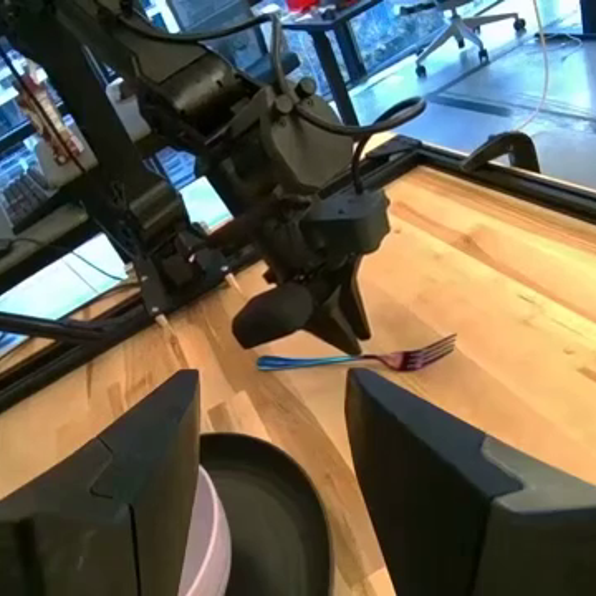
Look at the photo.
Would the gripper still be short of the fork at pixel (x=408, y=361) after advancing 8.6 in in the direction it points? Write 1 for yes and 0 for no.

1

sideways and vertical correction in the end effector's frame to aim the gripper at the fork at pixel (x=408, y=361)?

146 mm right, 162 mm down

